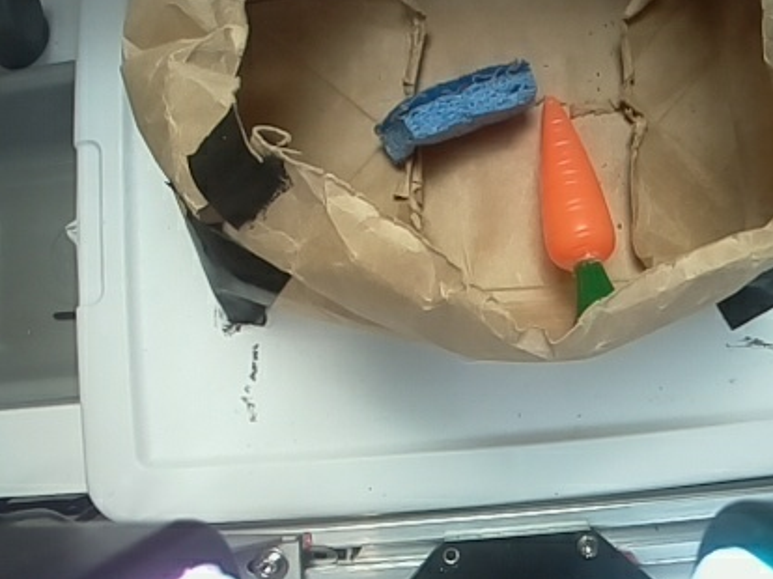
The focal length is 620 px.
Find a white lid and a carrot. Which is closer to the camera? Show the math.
White lid: pixel (439, 430), depth ~ 29.0 cm
Carrot: pixel (572, 195), depth ~ 26.0 cm
Depths: 26.0 < 29.0
Closer to the camera: carrot
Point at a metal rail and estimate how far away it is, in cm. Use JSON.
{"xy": [663, 531], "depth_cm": 28.3}
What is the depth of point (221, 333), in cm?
29.8
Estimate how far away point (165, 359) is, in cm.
29.8
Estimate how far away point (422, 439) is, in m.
0.29
